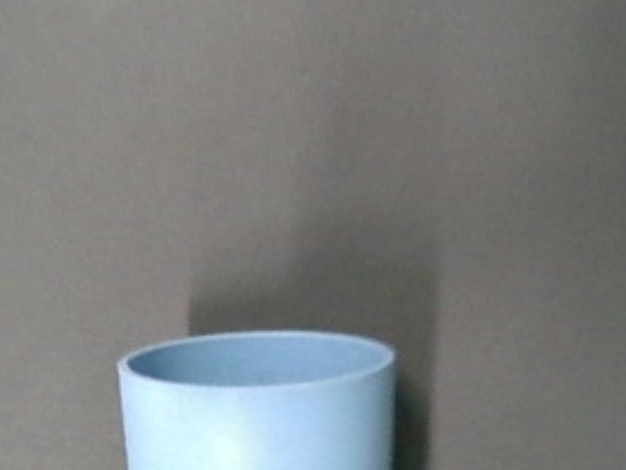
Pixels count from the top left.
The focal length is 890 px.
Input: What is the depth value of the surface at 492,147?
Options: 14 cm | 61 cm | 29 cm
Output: 29 cm
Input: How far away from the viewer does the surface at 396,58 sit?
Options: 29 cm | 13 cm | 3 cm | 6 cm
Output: 29 cm
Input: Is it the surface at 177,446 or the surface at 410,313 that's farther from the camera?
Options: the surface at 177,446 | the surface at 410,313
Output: the surface at 410,313
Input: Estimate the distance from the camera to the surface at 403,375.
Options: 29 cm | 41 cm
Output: 29 cm
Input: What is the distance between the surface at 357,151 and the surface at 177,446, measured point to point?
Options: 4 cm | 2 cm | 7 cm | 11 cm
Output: 11 cm
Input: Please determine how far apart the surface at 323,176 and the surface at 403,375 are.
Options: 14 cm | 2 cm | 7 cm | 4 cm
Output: 7 cm
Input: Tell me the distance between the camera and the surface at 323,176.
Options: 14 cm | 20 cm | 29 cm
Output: 29 cm
